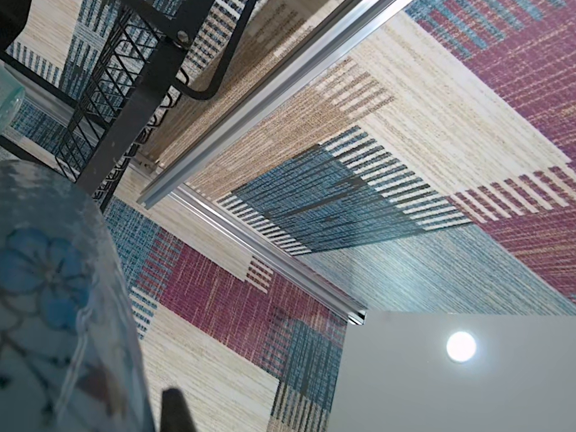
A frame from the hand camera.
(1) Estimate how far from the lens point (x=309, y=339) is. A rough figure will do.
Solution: Approx. 41 in
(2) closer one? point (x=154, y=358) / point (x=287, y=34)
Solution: Point (x=287, y=34)
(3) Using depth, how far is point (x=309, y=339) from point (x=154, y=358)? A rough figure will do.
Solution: Approx. 15 in
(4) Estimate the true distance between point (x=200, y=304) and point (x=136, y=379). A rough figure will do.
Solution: Approx. 33 in
